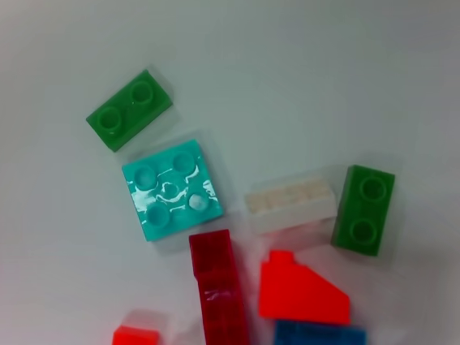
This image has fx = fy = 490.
Q1. Cutting away the image from the bottom up, is the red sloped block at (294, 294) gone before the green block at (131, 109)?
A1. Yes

Q2. Laying a cloth over one half of the frame, right or left, which half leaves the green block at (131, 109) uncovered?
A2. Right

Q3. If a hand at the photo's centre retreats from the green block at (131, 109), does it go right or left?
A3. Right

Q4. If I put my fingers on the right side of the red sloped block at (294, 294), from the camera's view, are they between the red sloped block at (294, 294) and the turquoise block at (170, 186)?
A4. No

Q5. Between the turquoise block at (170, 186) and the red sloped block at (294, 294), which has the larger pixel column number, counting from the image's left edge: the turquoise block at (170, 186) or the red sloped block at (294, 294)?
A5. The red sloped block

